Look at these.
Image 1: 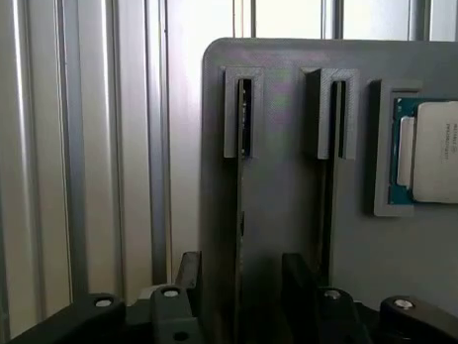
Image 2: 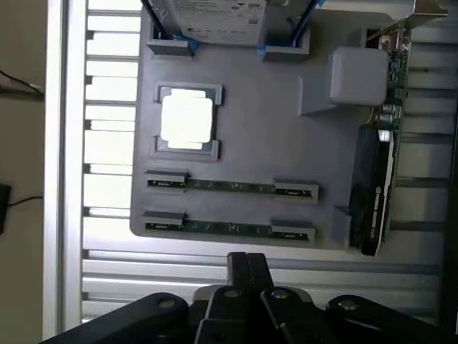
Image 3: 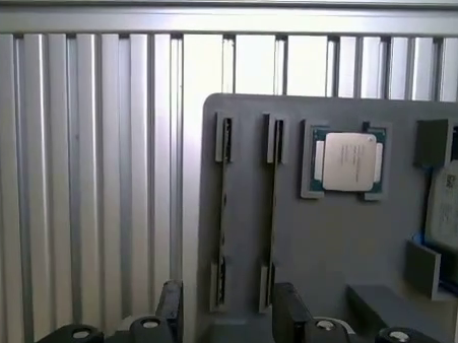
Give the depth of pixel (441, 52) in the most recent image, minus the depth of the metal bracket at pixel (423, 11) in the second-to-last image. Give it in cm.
10 centimetres

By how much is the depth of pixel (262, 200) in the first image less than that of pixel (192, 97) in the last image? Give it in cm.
13 centimetres

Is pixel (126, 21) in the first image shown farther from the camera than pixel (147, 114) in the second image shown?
nope

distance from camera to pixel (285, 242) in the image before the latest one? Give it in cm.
35 centimetres

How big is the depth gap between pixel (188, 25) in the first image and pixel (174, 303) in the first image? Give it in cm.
7 centimetres

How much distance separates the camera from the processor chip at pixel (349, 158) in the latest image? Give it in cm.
30 centimetres

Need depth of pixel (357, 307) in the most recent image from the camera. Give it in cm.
30 centimetres

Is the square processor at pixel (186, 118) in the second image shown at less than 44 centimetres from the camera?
yep

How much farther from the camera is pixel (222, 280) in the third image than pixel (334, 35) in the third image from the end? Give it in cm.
12 centimetres

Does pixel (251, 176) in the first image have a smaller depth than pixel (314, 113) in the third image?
yep

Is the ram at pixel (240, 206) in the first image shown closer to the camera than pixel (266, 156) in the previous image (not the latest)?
yep

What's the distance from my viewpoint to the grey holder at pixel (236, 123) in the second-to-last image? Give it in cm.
34 centimetres

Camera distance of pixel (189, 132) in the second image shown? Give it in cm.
33 centimetres

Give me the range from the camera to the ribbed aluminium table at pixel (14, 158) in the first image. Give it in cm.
18 centimetres

